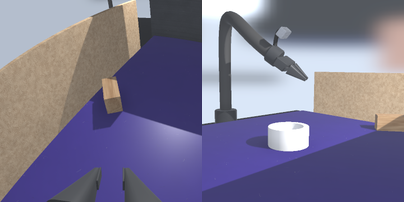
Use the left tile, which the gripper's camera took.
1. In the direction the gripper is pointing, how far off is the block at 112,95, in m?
0.259m
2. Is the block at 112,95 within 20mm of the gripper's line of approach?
no
